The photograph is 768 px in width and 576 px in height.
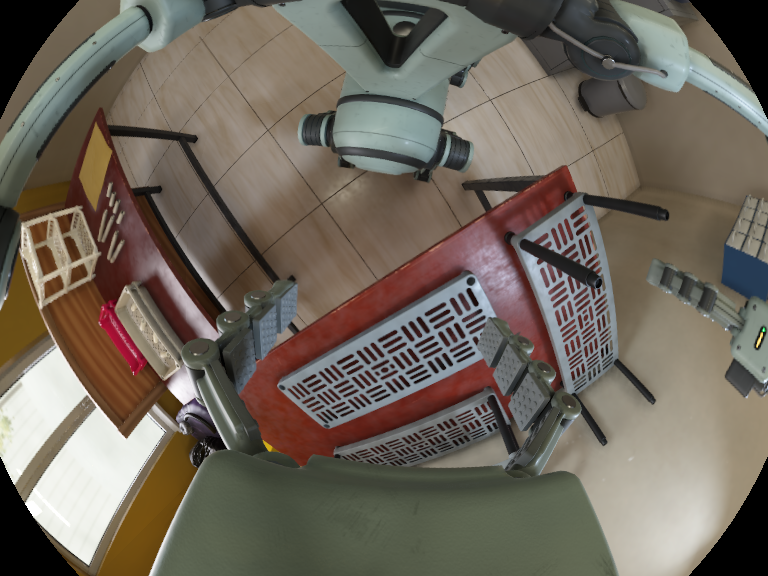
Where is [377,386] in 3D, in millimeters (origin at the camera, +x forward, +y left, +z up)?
(606, 16, -249)

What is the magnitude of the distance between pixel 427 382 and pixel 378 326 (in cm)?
19.2

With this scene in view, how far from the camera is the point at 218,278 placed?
1.315 metres

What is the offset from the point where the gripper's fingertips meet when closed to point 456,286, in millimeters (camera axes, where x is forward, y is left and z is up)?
(319, -133, 20)

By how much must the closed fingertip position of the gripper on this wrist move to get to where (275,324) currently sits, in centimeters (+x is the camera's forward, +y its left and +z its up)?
(-3.4, 5.8, -0.1)

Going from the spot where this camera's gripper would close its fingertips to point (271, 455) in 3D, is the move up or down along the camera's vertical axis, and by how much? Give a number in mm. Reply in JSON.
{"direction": "down", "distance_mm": 22}

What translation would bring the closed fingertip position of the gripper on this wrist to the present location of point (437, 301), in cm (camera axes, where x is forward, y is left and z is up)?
(33.4, -9.9, -0.9)

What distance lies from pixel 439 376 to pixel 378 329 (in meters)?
0.192

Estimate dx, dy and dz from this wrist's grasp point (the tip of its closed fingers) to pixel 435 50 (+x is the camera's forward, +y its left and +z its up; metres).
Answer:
(0.072, -0.062, 0.326)

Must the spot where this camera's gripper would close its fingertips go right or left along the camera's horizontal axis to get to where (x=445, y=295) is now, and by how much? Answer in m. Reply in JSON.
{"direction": "right", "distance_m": 0.113}

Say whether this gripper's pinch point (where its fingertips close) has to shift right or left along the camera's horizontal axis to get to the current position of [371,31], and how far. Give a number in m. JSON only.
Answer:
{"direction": "left", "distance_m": 0.023}

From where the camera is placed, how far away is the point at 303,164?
3.560 feet

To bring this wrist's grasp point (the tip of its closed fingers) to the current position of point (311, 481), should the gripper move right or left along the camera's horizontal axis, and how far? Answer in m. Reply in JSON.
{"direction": "left", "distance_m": 0.017}

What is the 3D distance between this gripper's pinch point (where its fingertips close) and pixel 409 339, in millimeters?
417

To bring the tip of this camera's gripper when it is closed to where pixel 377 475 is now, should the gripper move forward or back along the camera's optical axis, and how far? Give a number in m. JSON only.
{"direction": "back", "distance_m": 0.109}

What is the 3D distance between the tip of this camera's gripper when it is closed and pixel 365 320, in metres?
0.392

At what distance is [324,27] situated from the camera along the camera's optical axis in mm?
187

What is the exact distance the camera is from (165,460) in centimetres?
98.3

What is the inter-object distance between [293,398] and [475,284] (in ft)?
1.724

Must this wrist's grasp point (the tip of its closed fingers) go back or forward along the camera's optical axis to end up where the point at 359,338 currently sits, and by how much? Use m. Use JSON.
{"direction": "forward", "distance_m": 0.374}
